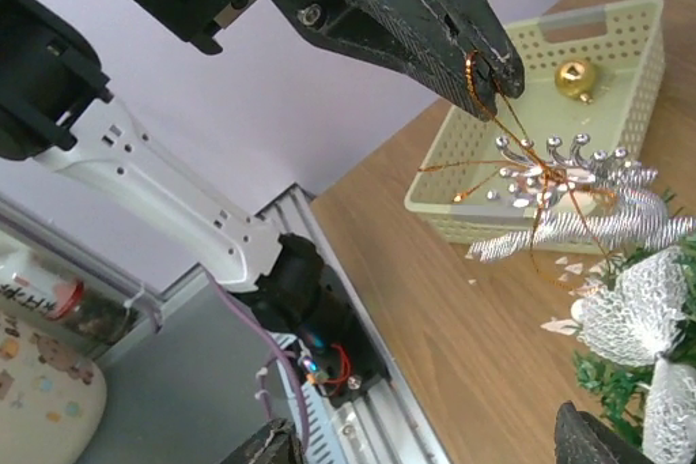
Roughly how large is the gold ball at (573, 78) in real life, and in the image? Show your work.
Physical size ≈ 4.8 cm
Opposite edges: (555, 74), (594, 83)
Size in the image = √((594 - 555)² + (83 - 74)²) = 40 px
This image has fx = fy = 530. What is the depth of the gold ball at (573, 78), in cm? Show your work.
Distance from the camera = focal length · physical size / size in the image = 530 · 4.8 / 40 = 63.6 cm
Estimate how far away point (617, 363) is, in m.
0.229
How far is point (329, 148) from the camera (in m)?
0.834
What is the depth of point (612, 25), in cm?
59.6
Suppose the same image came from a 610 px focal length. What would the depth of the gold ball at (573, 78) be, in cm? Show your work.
Distance from the camera = focal length · physical size / size in the image = 610 · 4.8 / 40 = 73.2 cm
